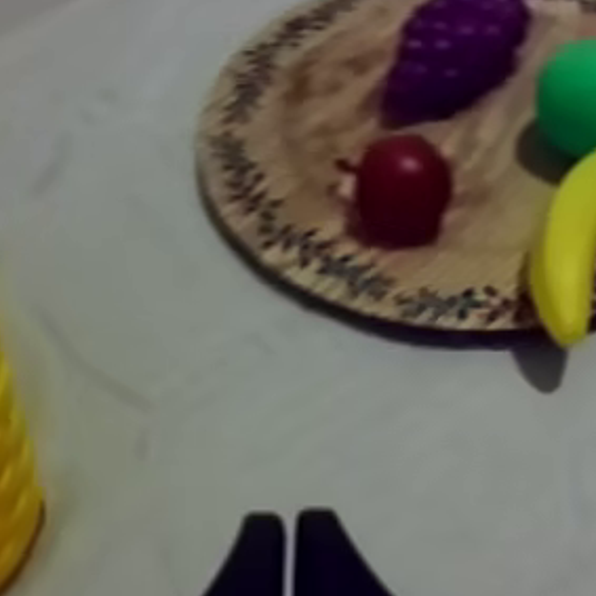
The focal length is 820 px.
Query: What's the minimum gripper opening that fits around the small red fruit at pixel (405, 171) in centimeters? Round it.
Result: 5
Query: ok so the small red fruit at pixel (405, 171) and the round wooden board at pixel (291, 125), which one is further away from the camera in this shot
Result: round wooden board
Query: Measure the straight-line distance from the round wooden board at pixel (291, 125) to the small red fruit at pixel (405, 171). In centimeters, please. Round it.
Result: 11
